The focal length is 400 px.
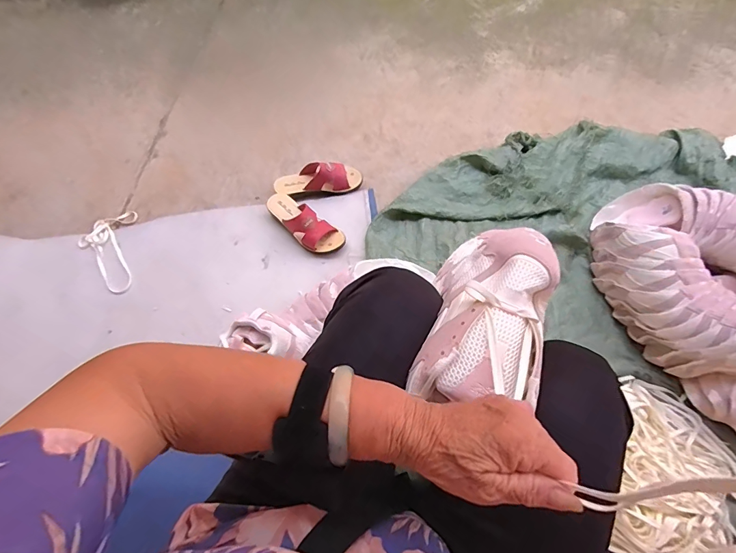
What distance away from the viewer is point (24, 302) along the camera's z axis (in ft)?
3.324

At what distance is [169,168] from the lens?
1.135 meters

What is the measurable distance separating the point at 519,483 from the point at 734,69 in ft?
5.375

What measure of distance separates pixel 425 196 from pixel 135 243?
0.769 m

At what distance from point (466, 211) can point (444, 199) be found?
71mm

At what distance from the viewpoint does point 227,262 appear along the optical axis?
0.989 meters

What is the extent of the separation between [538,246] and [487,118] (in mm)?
917

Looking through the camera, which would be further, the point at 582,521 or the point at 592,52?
the point at 592,52

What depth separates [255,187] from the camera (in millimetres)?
1079

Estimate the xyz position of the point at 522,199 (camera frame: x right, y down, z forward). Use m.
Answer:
(0.395, -0.197, 1.013)

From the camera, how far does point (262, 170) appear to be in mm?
1101

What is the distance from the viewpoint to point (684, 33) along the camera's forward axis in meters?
1.308

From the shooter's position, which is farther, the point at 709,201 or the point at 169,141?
the point at 169,141

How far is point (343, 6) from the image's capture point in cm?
146.7

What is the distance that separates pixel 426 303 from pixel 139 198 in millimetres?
998

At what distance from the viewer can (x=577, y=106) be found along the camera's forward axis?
3.946 feet

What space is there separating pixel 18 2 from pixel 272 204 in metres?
1.553

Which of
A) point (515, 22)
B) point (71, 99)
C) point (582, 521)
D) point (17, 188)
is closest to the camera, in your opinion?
point (582, 521)

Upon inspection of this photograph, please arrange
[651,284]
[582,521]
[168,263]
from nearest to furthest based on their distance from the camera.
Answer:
[582,521] < [651,284] < [168,263]

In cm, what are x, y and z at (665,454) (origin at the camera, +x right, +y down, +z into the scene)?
(54.3, 32.5, 72.4)

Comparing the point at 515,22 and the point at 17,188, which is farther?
the point at 515,22

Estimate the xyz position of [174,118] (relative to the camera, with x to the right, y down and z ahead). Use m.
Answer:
(-0.607, -0.497, 1.241)

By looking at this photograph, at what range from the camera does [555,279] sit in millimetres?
384
